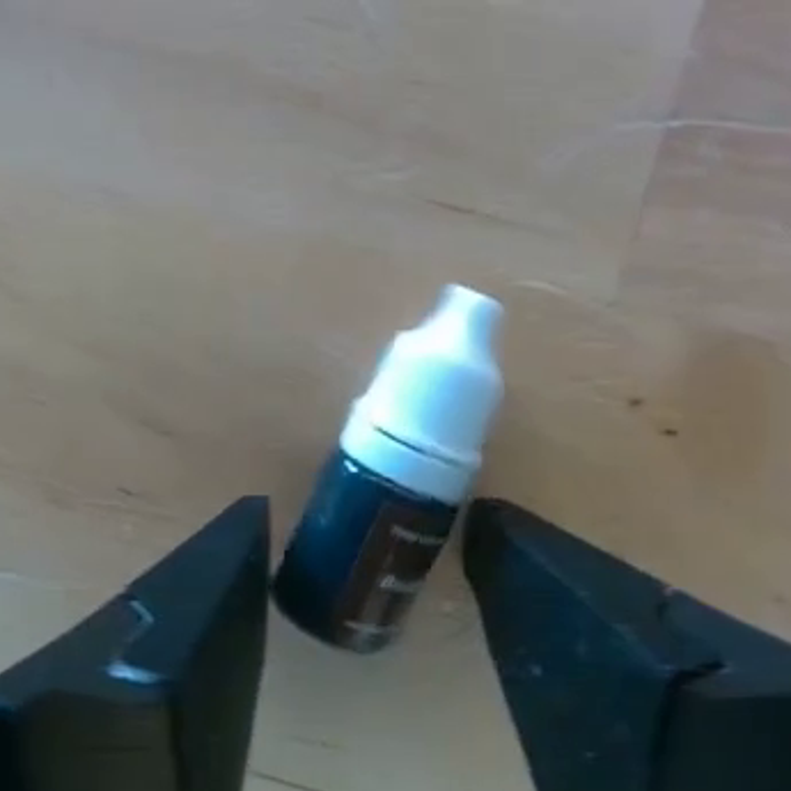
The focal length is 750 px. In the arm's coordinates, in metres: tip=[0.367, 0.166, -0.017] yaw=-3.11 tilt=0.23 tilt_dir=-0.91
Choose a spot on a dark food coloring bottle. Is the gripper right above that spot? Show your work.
Dark food coloring bottle: pixel (377, 539)
Where the gripper would land: (390, 538)
Error right in the image ≈ -0.001 m
Error up in the image ≈ 0.008 m
Image right, in the arm's axes = (cos(yaw), sin(yaw)) = (cos(-3.11), sin(-3.11)) = (-1.000, -0.032)
Image up, in the arm's axes = (-sin(yaw), cos(yaw)) = (0.032, -1.000)
Move = error right × image right + error up × image up = -0.001 × (-1.000, -0.032) + 0.008 × (0.032, -1.000) = (0.001, -0.008) m
Target = tip + move = (0.367, 0.166) + (0.001, -0.008) = (0.368, 0.158) m
Distance to move = √(0.001² + (-0.008)²) = 0.008 m
Lined up (within 0.02 m)? 0.008 < 0.02, so yes
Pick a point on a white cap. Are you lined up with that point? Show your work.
White cap: pixel (436, 377)
Where the gripper would land: (390, 538)
Error right in the image ≈ 0.005 m
Error up in the image ≈ 0.027 m
Image right, in the arm's axes = (cos(yaw), sin(yaw)) = (cos(-3.11), sin(-3.11)) = (-1.000, -0.032)
Image up, in the arm's axes = (-sin(yaw), cos(yaw)) = (0.032, -1.000)
Move = error right × image right + error up × image up = 0.005 × (-1.000, -0.032) + 0.027 × (0.032, -1.000) = (-0.004, -0.027) m
Target = tip + move = (0.367, 0.166) + (-0.004, -0.027) = (0.363, 0.139) m
Distance to move = √((-0.004)² + (-0.027)²) = 0.027 m
Lined up (within 0.02 m)? 0.027 ≥ 0.02, so no
